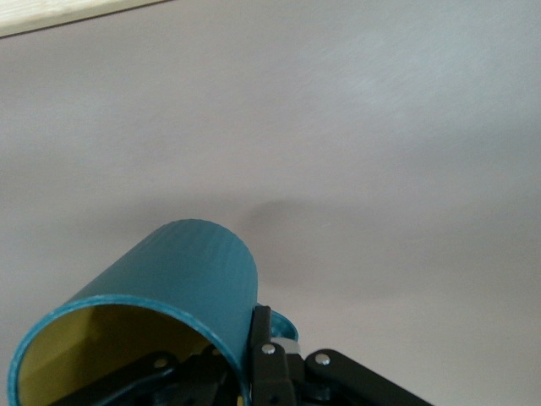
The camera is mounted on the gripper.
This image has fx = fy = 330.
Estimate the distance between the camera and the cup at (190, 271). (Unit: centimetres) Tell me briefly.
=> Approximately 12.6 centimeters.
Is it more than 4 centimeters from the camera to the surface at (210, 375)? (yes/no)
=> Yes.
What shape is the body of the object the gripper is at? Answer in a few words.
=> A hollow cylinder
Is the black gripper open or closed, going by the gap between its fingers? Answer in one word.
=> Open
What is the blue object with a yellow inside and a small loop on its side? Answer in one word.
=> Mug
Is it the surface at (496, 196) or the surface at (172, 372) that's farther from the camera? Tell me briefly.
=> I'd go with the surface at (496, 196).
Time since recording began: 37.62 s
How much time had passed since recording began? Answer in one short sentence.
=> 37.62 seconds had passed since recording began.
